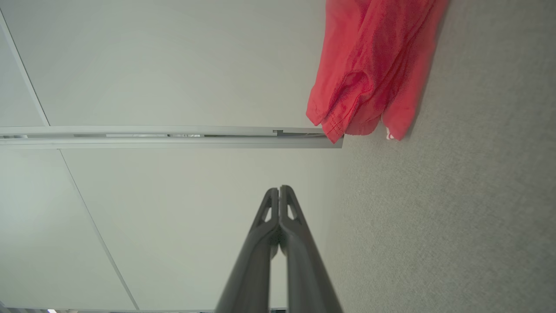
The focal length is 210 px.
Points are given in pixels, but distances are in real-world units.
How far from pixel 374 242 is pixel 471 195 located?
14.9 cm

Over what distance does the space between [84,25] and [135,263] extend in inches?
35.53

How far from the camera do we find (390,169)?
0.249 metres

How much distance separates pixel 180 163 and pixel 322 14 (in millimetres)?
653

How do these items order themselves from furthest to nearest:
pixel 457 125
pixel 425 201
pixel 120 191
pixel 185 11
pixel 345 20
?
pixel 120 191 > pixel 185 11 > pixel 345 20 > pixel 425 201 > pixel 457 125

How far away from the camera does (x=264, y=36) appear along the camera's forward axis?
61.3 centimetres

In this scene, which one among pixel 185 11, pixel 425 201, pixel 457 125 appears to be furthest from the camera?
pixel 185 11

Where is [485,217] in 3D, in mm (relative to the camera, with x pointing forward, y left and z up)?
(136, -138, -28)

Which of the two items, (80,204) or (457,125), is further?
(80,204)

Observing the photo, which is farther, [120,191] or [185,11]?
[120,191]

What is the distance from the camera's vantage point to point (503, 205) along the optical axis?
0.126 m

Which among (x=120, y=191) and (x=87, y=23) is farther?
(x=120, y=191)

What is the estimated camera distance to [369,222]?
292 mm

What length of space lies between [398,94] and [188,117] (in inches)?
25.68

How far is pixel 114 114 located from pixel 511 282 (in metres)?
0.932

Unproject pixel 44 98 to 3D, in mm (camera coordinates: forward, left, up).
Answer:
(669, 771, 250)

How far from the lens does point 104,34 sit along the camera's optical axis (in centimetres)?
60.3

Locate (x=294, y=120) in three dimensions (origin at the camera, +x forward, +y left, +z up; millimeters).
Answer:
(711, -54, 179)

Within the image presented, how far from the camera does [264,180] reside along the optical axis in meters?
0.796

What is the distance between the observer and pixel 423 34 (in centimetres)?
18.5

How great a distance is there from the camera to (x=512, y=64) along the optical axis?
0.122 meters

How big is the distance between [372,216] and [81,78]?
0.906m

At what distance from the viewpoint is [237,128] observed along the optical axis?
28.40 inches
